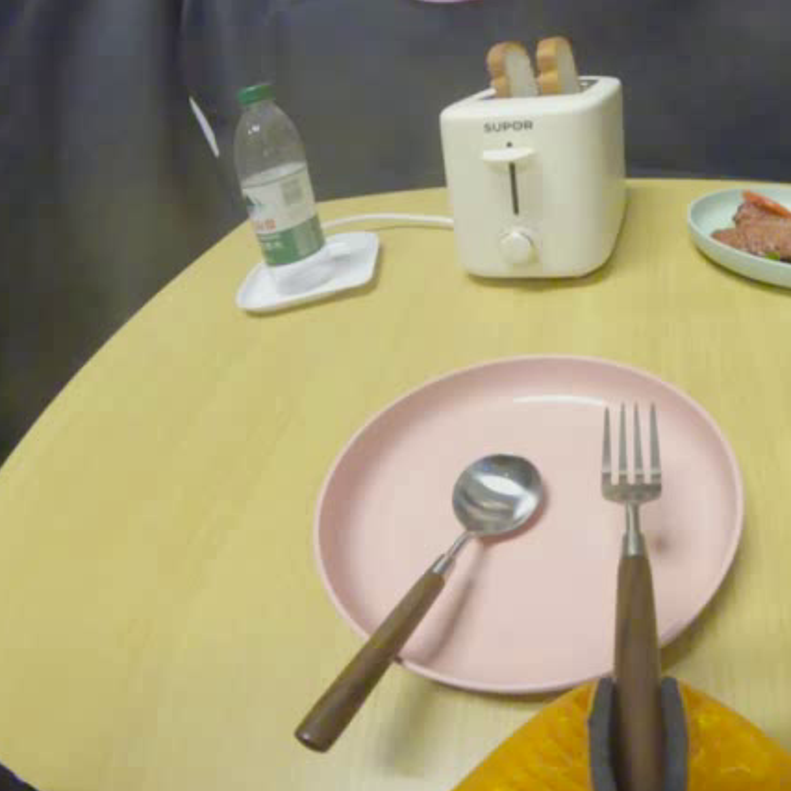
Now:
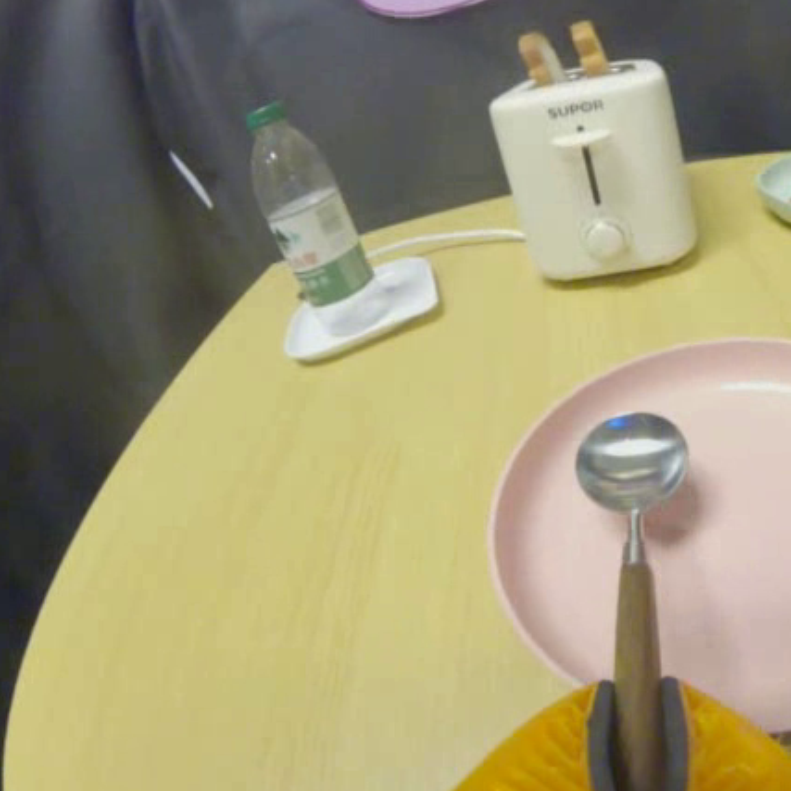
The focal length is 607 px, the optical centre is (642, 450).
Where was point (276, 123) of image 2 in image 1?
[263, 101]
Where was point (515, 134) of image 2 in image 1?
[457, 140]
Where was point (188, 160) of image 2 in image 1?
[204, 106]
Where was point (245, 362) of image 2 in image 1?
[200, 305]
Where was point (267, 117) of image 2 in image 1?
[257, 95]
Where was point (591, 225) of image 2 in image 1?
[507, 232]
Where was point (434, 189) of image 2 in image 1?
[417, 166]
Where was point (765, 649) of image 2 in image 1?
[505, 631]
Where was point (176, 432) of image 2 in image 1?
[128, 360]
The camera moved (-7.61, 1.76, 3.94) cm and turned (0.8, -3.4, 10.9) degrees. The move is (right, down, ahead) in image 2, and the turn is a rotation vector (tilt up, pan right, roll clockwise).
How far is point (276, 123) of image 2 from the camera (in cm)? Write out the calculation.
In image 1: (263, 101)
Lens distortion: too large to triangulate
Depth by eye ≈ 32.8 cm
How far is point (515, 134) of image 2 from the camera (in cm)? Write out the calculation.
In image 1: (457, 140)
Lens distortion: too large to triangulate
Depth by eye ≈ 35.3 cm
